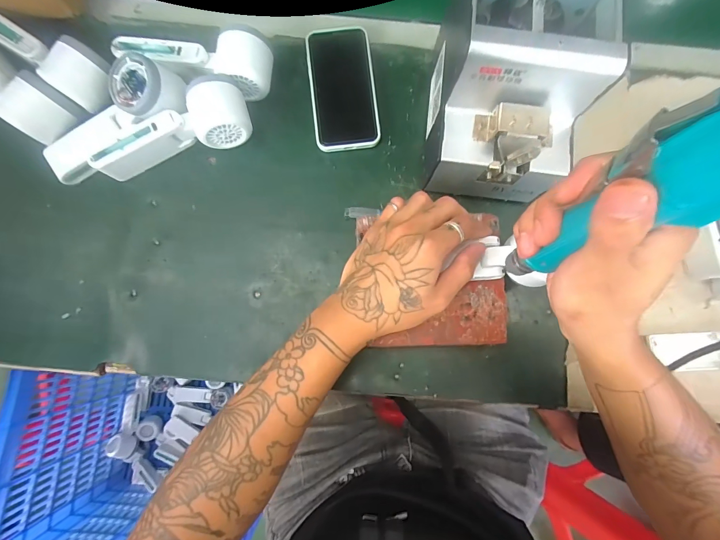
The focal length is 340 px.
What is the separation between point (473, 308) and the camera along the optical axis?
0.33m

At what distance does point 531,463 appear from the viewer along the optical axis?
0.48 metres

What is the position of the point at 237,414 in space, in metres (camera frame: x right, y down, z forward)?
(-0.099, 0.116, 0.274)

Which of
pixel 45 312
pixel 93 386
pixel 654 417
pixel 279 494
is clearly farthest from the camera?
pixel 93 386

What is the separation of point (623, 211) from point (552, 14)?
0.861 ft

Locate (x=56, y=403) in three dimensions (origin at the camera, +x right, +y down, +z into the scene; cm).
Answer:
(-68.0, 29.9, 76.3)

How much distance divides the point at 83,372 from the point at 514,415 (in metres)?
0.55

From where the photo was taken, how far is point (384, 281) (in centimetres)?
27.5

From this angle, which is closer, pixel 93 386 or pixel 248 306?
pixel 248 306

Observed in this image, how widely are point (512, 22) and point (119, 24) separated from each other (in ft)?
1.41

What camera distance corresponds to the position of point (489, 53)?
0.855ft

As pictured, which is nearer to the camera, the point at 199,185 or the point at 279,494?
the point at 199,185

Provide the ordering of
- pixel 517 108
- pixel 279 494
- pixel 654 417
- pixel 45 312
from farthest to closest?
pixel 279 494, pixel 45 312, pixel 517 108, pixel 654 417

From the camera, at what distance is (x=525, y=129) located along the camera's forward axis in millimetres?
296

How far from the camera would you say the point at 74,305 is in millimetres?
357

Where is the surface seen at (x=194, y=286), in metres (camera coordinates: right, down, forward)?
(-0.180, 0.018, 0.370)

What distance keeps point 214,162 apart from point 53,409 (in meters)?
0.76

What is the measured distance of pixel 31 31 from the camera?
0.37m

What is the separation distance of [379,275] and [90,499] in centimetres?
107.9

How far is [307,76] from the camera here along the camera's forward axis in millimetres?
402

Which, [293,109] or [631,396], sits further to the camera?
[293,109]

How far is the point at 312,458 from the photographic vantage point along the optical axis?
0.48 metres

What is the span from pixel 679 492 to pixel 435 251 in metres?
0.25
